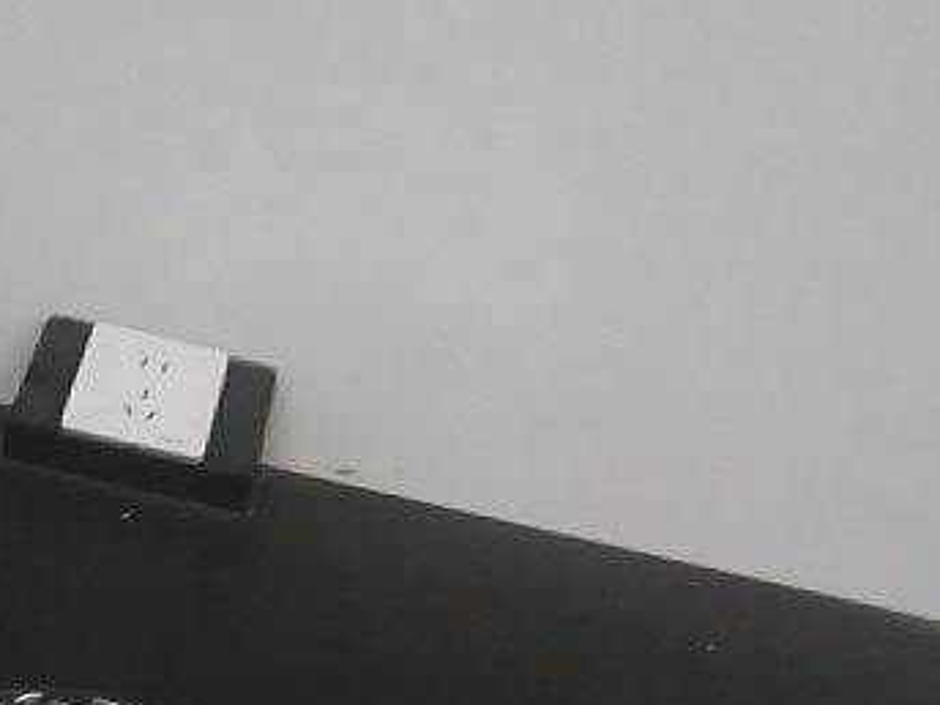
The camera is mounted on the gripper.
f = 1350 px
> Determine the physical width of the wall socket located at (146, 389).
I'd put it at 0.086 meters.
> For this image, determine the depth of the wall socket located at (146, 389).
It's roughly 0.826 meters from the lens.
